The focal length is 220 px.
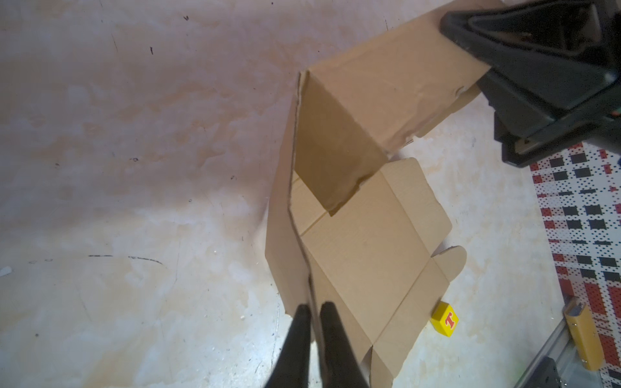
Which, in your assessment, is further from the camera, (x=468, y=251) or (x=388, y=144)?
(x=468, y=251)

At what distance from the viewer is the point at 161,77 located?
0.650 feet

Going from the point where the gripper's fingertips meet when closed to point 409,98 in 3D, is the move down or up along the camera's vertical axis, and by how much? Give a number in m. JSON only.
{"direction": "up", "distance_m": 0.090}

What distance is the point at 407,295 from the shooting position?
11.32 inches

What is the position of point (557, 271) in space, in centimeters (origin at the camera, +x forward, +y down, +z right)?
(55.3, 19.0, 61.6)

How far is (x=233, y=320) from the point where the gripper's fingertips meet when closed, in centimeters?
14.1

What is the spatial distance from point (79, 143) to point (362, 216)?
27.0 cm

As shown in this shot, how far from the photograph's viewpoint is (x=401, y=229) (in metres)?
0.298

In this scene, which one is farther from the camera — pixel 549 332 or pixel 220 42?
pixel 549 332

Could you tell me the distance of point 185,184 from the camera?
0.642ft

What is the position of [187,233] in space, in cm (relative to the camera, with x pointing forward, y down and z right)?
(19.2, 3.4, -11.2)

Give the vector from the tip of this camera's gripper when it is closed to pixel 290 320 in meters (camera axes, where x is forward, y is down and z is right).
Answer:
(0.127, 0.071, -0.024)

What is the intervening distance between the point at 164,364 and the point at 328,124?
216 mm

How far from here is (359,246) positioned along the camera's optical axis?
0.265 m

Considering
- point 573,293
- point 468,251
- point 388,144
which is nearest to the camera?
point 388,144

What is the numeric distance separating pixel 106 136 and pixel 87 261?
0.091 m

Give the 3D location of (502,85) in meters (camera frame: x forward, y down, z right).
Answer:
(0.124, -0.057, 0.107)

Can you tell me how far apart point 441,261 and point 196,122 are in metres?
0.361

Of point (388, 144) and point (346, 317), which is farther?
point (346, 317)

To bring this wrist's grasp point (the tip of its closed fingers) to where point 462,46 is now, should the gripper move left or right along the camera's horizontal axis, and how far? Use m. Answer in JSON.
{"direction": "right", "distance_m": 0.085}

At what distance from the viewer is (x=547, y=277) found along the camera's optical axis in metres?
0.474

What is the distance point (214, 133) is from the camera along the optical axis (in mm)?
212

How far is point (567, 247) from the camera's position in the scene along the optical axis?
52.8cm

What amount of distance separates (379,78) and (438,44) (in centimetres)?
5.2

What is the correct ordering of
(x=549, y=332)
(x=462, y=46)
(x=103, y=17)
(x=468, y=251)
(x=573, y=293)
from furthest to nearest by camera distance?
(x=573, y=293), (x=549, y=332), (x=468, y=251), (x=103, y=17), (x=462, y=46)

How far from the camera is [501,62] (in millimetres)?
119

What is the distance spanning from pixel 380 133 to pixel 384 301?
9.44 inches
